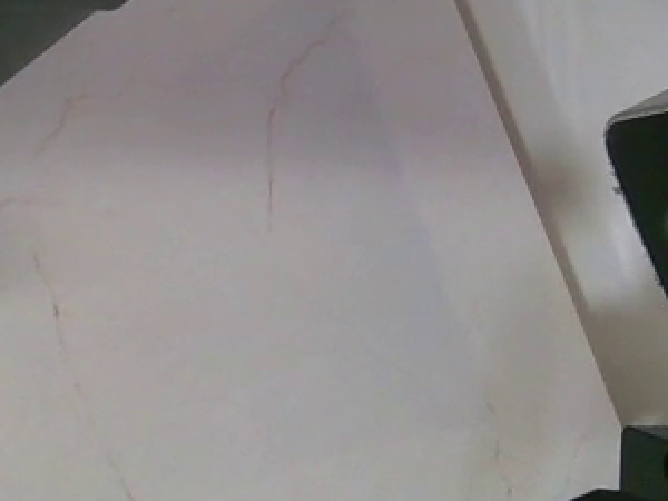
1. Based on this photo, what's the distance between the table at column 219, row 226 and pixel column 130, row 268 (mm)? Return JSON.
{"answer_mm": 54}
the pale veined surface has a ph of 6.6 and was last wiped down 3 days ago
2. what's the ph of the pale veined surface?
ph 6.6
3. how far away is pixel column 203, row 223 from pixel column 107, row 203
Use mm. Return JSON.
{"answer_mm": 47}
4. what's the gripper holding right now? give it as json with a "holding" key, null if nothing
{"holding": null}
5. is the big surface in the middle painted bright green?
no, it's pale
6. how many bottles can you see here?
there are zero bottles in view.
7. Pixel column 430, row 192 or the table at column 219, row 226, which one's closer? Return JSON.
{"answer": "table at column 219, row 226"}
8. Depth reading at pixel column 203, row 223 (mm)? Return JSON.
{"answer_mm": 321}
